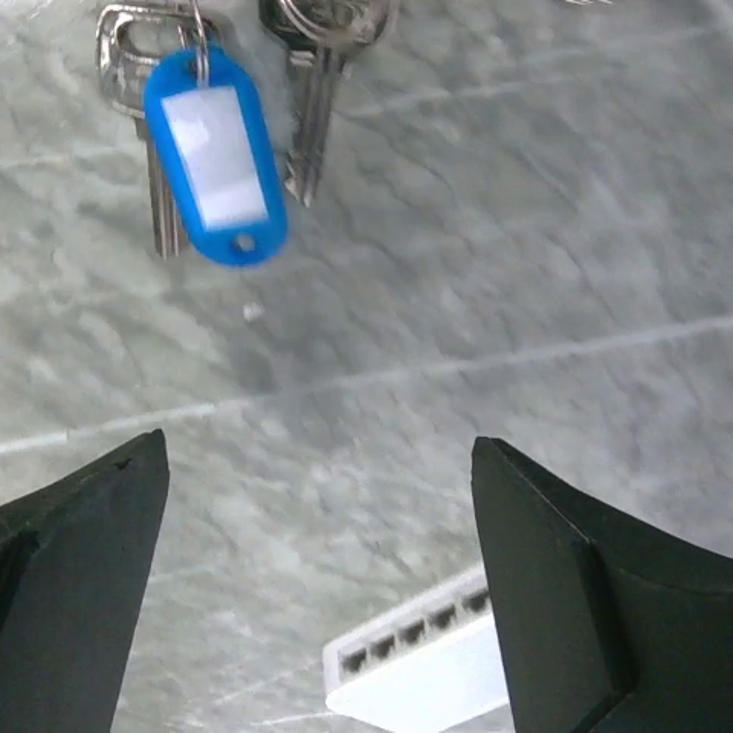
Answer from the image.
What gripper opening do I need for the blue-tagged key (centimetres)?
Answer: 2.2
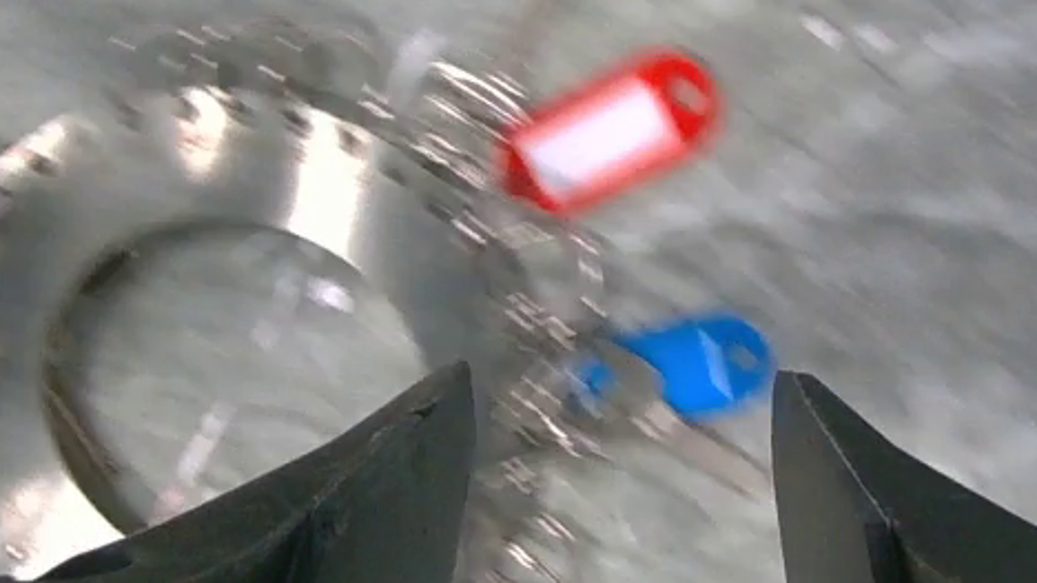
What gripper opening do I need for the red tag (centimetres)?
Answer: 2.3
